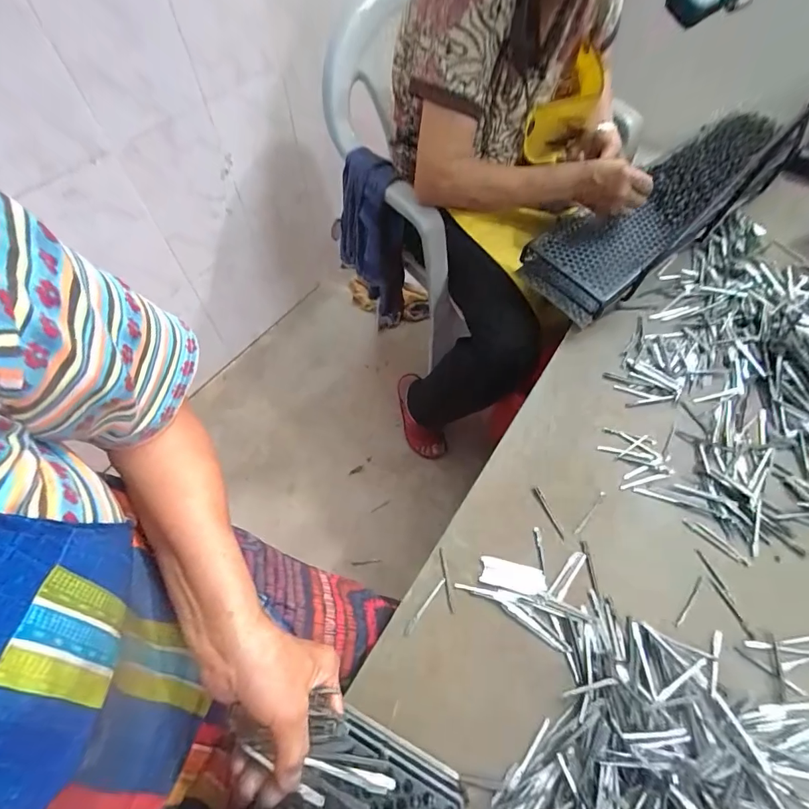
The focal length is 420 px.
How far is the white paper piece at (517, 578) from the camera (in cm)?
46.5
